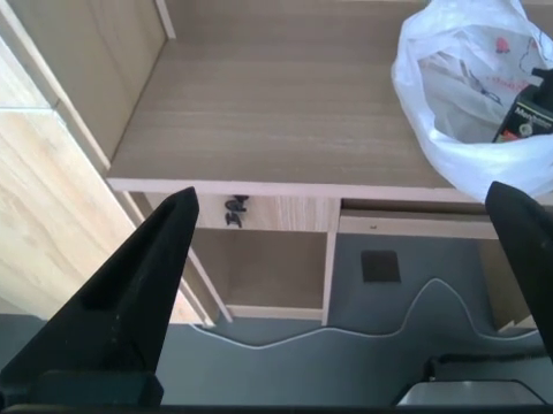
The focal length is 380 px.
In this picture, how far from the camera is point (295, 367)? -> 41.3 inches
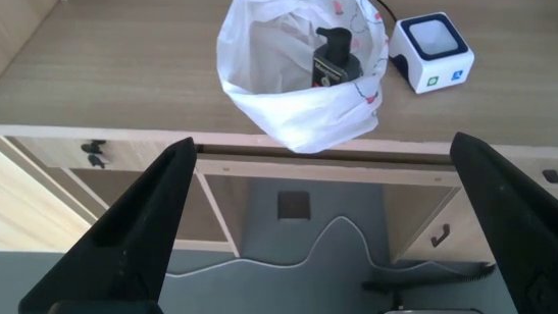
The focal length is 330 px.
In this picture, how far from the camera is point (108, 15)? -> 26.7 inches
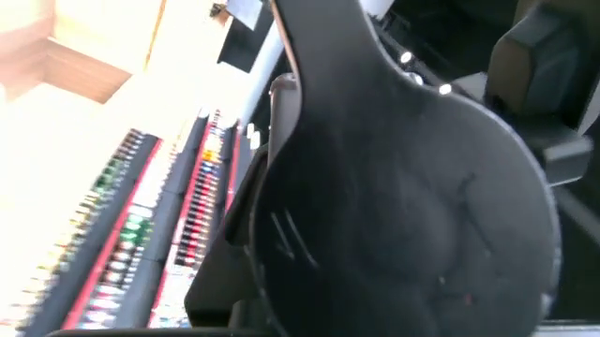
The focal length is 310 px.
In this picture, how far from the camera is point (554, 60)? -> 5.9 inches
